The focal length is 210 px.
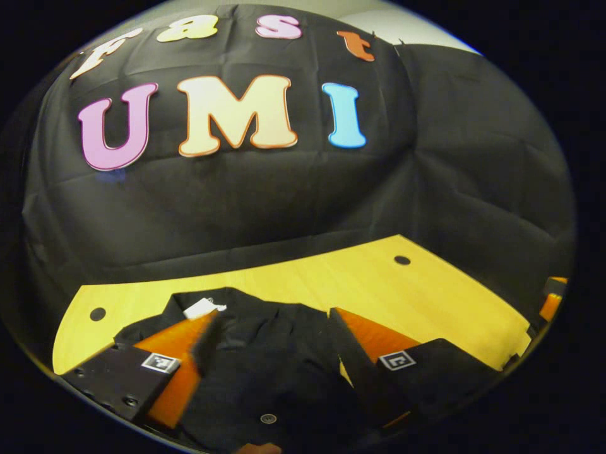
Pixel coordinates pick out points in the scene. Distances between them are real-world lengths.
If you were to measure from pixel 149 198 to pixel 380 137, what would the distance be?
2.476ft

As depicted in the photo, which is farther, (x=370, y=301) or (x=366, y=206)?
(x=366, y=206)

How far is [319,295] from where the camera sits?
1.304 feet

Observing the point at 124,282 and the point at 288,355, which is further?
the point at 124,282

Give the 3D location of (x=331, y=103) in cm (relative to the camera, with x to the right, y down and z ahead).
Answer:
(10.0, -42.3, 49.8)

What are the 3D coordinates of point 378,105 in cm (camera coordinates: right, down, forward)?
(27.4, -46.3, 52.7)

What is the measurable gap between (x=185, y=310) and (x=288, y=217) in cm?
43.1

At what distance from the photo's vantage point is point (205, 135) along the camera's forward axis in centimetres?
43.6

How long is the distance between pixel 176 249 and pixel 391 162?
0.79 metres

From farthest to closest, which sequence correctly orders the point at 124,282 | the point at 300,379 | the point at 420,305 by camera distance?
the point at 124,282 > the point at 420,305 > the point at 300,379

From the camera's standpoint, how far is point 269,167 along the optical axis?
54.2 cm

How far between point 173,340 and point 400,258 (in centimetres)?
58.0

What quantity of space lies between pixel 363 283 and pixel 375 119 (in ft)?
1.87

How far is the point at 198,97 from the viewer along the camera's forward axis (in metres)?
0.38

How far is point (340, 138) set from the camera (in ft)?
1.81

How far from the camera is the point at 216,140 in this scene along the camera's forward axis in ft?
1.49

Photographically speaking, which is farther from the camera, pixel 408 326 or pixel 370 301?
pixel 370 301

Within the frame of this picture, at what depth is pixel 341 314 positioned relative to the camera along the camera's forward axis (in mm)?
124

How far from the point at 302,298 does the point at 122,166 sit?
62.2 cm

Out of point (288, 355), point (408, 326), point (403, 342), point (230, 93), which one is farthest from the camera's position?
point (230, 93)

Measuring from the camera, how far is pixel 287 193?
59.4 cm

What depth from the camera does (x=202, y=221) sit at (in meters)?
0.54

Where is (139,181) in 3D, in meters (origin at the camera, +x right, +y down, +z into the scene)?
(-0.451, -0.151, 0.407)
